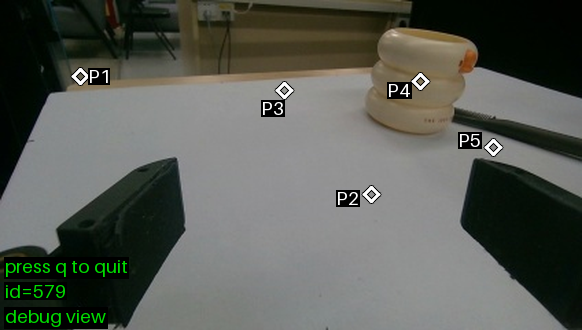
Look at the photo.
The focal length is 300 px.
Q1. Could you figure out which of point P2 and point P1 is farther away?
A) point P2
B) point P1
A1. B

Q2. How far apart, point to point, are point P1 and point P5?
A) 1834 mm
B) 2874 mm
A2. B

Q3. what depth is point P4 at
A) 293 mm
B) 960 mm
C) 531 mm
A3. A

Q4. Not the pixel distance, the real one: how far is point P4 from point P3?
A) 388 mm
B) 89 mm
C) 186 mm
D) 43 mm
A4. C

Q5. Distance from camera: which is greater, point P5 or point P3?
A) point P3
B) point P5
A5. A

